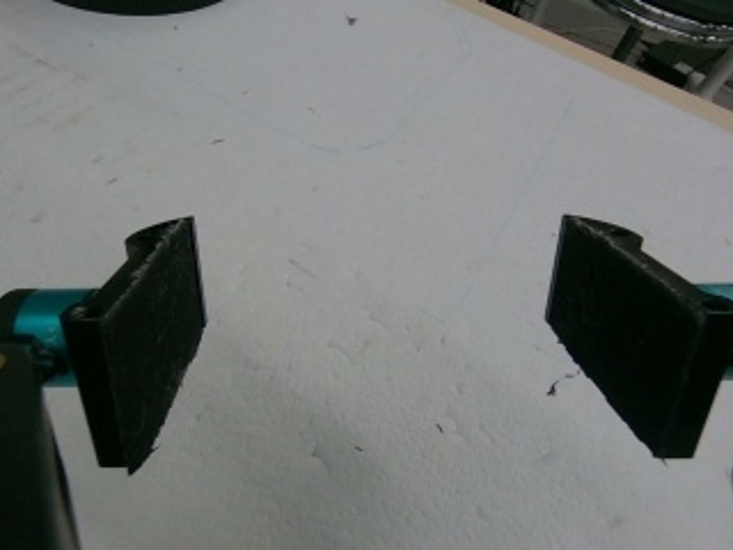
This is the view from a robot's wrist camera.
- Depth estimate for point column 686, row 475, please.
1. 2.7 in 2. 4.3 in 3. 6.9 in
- 3
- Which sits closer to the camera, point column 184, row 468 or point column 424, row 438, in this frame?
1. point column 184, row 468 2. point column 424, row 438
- 1
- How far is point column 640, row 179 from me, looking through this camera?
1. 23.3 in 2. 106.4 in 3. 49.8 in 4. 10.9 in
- 4
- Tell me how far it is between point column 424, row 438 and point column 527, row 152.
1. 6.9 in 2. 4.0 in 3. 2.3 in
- 1
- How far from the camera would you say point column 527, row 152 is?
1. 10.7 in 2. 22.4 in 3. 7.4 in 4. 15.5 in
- 1
